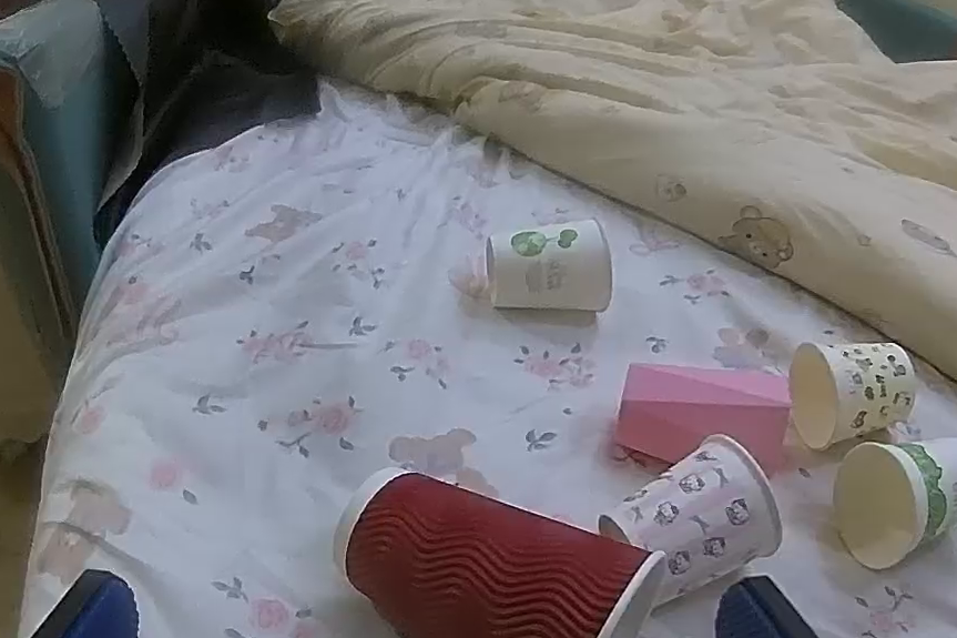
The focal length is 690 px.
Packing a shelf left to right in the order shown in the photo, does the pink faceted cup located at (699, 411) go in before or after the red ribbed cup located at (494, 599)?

After

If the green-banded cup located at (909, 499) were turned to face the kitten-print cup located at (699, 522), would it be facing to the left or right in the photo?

Left

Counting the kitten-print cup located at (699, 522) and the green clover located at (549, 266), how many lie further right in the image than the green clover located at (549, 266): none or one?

One

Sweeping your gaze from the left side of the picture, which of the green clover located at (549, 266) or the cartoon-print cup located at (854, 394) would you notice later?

The cartoon-print cup

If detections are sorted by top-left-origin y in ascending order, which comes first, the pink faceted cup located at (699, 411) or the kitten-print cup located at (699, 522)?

The pink faceted cup

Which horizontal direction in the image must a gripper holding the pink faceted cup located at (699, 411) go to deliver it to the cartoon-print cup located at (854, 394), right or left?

Right

